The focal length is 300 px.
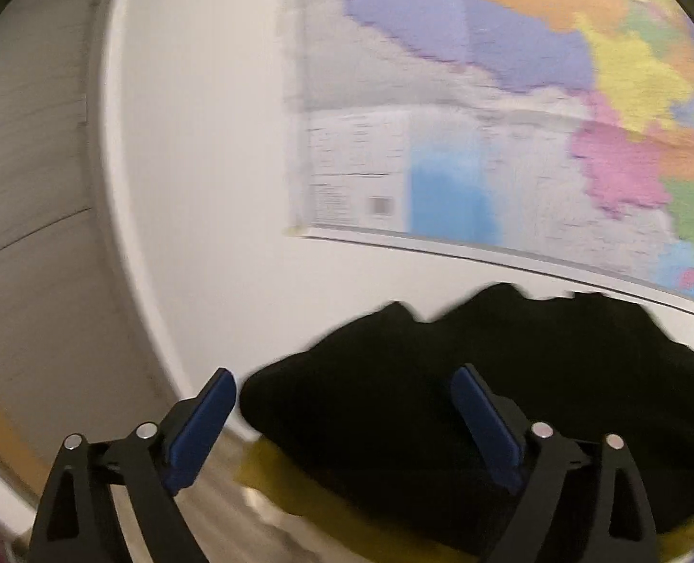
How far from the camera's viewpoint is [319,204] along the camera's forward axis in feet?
1.283

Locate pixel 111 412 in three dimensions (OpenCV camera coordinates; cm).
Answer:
(-87.7, 48.2, 76.1)

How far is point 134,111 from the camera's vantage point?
59.1 cm

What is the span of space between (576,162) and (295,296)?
17.41 inches

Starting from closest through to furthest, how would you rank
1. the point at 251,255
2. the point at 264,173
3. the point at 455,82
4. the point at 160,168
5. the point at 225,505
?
the point at 455,82, the point at 264,173, the point at 251,255, the point at 160,168, the point at 225,505

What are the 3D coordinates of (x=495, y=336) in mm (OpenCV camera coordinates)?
(120, 43, 215)

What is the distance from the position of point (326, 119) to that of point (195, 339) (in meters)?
0.750

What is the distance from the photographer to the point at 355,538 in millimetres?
126

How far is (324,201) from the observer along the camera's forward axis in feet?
1.265

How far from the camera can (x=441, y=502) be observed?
112 millimetres

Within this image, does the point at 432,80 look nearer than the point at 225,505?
Yes

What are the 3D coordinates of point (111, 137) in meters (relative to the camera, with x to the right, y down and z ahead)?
(-0.774, -0.490, 0.663)

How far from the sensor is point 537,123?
0.215 metres

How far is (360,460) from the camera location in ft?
0.459

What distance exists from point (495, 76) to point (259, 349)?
639 mm

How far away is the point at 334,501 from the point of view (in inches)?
5.64

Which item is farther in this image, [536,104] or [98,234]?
[98,234]

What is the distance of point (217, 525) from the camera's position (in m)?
0.756

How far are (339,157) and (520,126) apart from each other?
0.715ft

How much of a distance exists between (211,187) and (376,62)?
381 millimetres

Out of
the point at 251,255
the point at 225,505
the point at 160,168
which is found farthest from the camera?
the point at 225,505

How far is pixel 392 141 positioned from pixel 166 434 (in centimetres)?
33.1

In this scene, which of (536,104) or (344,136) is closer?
(536,104)
